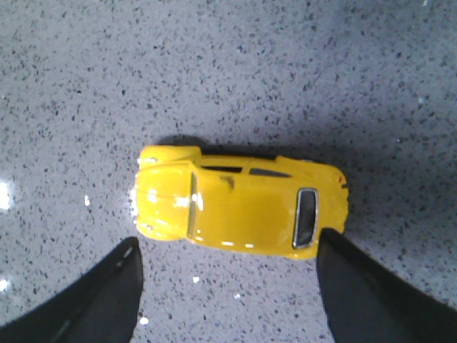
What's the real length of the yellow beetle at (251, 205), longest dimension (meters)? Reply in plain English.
It measures roughly 0.10 m.

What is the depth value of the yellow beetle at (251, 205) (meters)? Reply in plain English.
It's 0.15 m away.

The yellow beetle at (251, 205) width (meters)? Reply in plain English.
It's about 0.04 m across.

